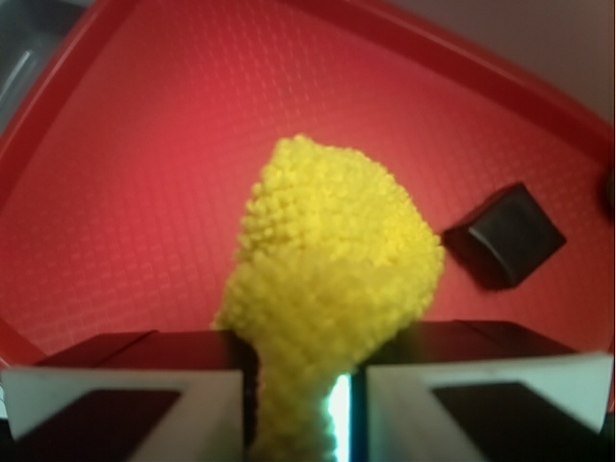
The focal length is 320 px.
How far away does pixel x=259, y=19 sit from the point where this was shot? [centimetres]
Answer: Close to 21.1 centimetres.
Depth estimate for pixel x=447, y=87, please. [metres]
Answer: 0.210 metres.
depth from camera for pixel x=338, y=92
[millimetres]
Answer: The depth is 206 millimetres.
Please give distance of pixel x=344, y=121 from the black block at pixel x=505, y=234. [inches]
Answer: I get 4.6 inches.
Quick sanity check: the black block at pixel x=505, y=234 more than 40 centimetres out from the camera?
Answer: No.
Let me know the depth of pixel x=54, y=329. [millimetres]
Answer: Somewhere near 178 millimetres.
